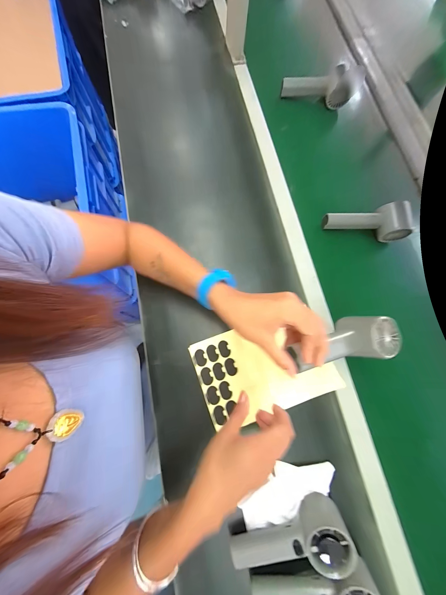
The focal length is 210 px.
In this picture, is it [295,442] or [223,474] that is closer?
[223,474]

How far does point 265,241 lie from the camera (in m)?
0.42

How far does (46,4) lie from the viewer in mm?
680

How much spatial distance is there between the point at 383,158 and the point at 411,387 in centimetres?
90.4

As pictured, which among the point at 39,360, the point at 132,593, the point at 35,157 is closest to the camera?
the point at 39,360

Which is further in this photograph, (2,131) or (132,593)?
(2,131)

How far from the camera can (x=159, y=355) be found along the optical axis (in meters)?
0.37

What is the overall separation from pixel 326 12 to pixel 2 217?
1.24 meters

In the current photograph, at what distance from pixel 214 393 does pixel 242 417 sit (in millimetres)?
97

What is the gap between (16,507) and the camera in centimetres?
13.3

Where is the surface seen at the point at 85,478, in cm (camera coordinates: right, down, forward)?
(-11.4, 15.1, 17.4)

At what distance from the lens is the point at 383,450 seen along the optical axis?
0.56 metres

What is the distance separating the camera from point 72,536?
0.15 metres

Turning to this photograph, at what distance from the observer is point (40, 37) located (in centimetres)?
79.4

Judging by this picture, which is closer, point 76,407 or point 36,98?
point 76,407

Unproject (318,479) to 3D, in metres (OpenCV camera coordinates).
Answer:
(0.143, 0.271, 0.313)

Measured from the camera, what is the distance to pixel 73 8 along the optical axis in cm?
73.0

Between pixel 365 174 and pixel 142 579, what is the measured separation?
1366 mm

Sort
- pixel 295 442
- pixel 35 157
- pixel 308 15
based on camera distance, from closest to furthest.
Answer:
pixel 295 442 → pixel 35 157 → pixel 308 15

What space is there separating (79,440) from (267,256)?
379 millimetres

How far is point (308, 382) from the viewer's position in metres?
0.35

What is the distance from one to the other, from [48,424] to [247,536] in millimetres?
324

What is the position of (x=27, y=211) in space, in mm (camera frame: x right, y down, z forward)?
(-180, -79, 193)
